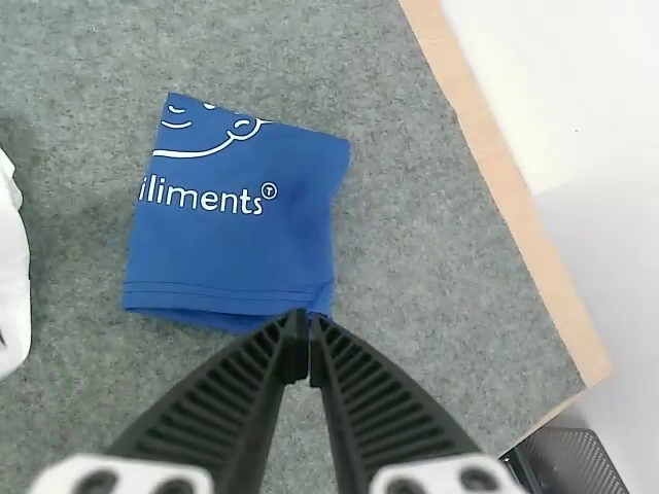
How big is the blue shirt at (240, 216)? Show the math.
Real span ≈ 15.6 cm
Opposite edges: (218, 327), (261, 119)
Span in pixels = √((261 - 218)² + (327 - 119)²) = 212 px
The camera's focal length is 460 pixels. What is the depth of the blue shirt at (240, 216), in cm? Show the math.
Distance = focal length · real span / span in pixels = 460 · 15.6 / 212 = 33.8 cm
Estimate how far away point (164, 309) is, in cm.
29.4
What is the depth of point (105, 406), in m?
0.29
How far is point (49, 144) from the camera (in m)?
0.32
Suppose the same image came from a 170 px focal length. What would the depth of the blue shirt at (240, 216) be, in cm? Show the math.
Distance = focal length · real span / span in pixels = 170 · 15.6 / 212 = 12.5 cm
